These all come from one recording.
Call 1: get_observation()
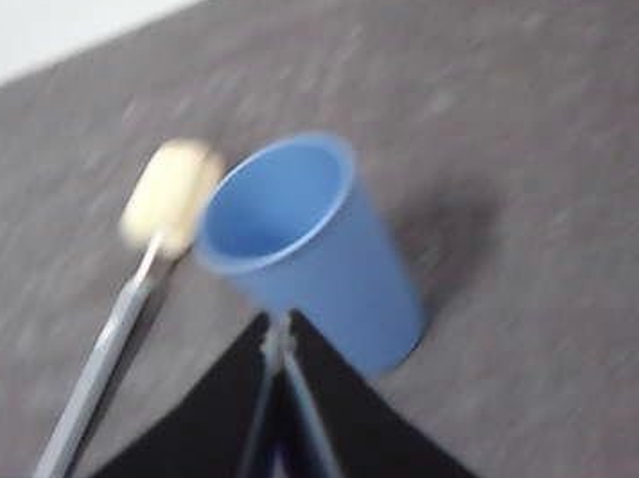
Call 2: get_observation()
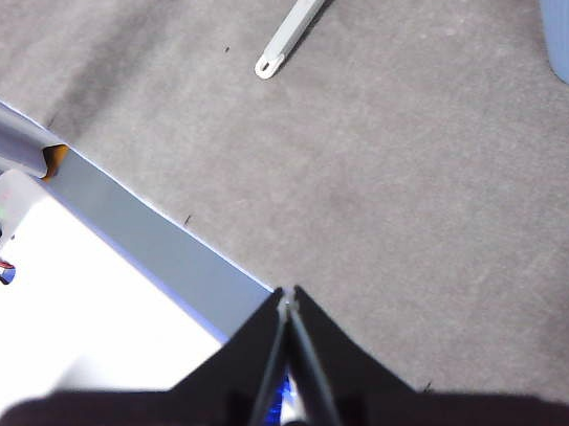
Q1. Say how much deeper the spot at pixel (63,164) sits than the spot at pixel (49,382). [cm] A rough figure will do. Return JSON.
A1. {"result_cm": 125}

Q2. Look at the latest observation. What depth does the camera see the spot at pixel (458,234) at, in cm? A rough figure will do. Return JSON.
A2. {"result_cm": 29}

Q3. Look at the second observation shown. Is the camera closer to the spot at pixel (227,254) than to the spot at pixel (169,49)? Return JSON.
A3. {"result": true}

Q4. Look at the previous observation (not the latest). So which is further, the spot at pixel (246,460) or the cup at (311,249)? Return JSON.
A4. {"result": "cup at (311,249)"}

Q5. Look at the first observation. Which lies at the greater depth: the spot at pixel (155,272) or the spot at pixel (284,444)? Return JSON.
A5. {"result": "spot at pixel (155,272)"}

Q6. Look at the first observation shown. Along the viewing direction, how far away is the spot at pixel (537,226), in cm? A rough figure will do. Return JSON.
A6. {"result_cm": 42}

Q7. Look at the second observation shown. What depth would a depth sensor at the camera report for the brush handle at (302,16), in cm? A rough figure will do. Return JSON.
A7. {"result_cm": 38}

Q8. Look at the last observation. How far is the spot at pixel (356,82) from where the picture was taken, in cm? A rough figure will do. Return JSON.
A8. {"result_cm": 35}

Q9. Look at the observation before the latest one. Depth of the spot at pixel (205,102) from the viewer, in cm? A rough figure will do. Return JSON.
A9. {"result_cm": 71}

